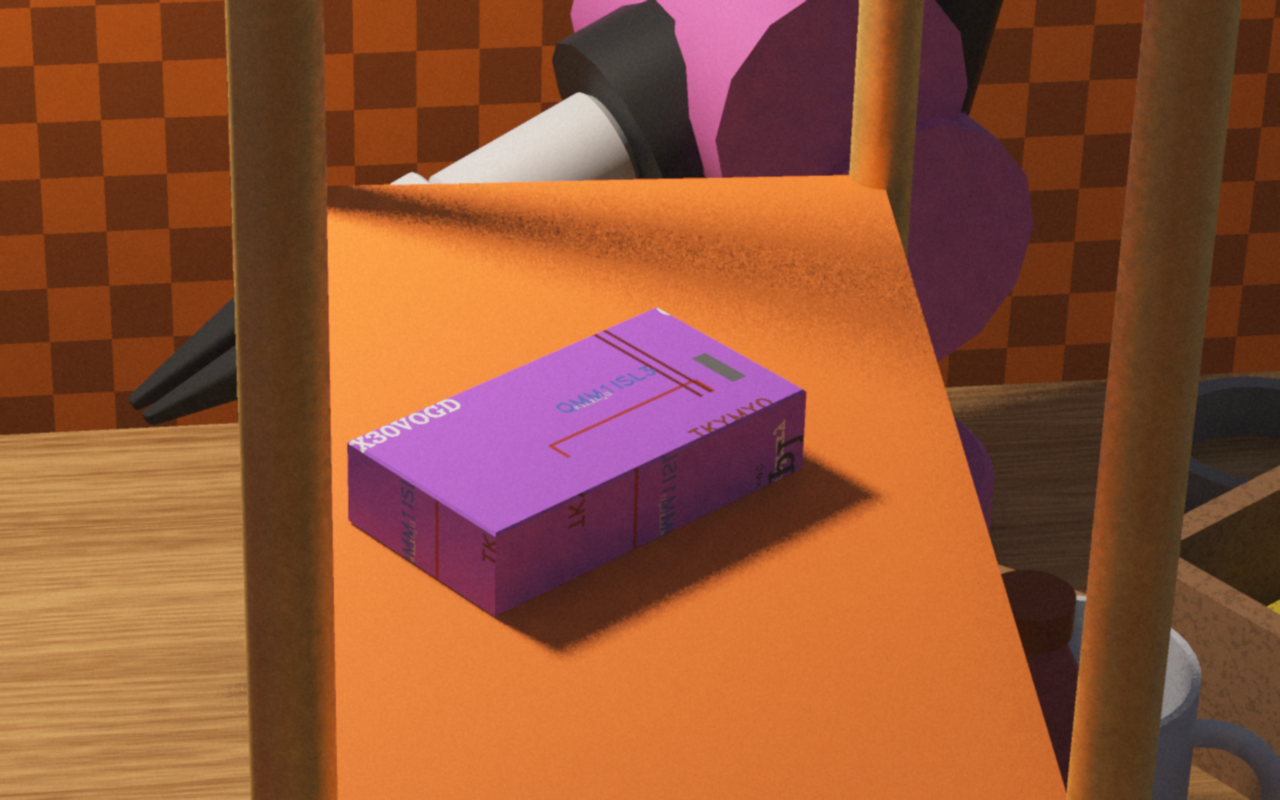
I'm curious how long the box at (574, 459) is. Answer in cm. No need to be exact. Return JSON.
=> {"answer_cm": 12}
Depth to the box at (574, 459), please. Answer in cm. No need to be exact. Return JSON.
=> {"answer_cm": 110}
